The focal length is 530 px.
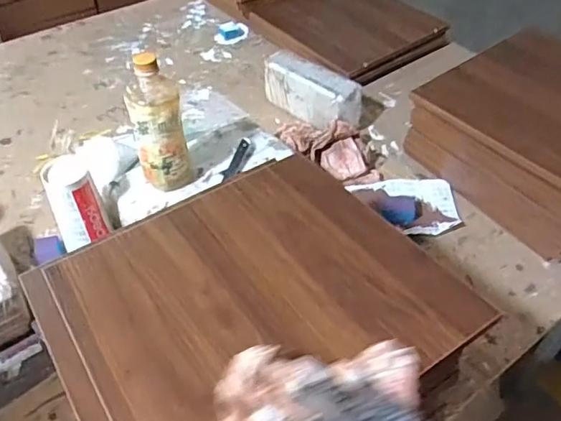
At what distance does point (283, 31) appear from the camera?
1.31 metres

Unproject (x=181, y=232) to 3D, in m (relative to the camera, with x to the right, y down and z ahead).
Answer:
(-0.109, 0.024, 0.579)

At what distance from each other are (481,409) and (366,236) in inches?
45.47

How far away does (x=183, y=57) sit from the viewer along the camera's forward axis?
1.27 m

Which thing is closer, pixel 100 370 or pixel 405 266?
pixel 100 370

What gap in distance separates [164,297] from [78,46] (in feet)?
3.22

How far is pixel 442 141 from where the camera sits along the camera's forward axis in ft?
2.97

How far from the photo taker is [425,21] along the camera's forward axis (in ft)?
4.09

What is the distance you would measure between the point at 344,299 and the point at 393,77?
817mm

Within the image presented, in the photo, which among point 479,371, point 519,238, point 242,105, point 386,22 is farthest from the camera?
point 386,22

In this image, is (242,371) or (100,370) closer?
(242,371)

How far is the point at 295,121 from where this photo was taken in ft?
3.54

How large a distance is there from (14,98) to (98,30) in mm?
310

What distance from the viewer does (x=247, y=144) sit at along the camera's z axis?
2.838 feet

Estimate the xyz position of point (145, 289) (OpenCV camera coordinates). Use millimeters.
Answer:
(-134, 79, 523)

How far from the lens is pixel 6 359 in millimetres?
732

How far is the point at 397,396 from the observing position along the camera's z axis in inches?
16.44

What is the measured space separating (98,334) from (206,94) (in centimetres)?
76.8

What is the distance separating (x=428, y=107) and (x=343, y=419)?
2.106 feet

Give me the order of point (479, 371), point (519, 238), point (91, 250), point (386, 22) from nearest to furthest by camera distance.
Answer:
point (91, 250) → point (479, 371) → point (519, 238) → point (386, 22)

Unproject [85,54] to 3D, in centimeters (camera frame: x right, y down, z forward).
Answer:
(-46.6, -37.3, 125.8)

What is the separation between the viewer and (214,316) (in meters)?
0.49

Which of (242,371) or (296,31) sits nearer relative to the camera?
(242,371)
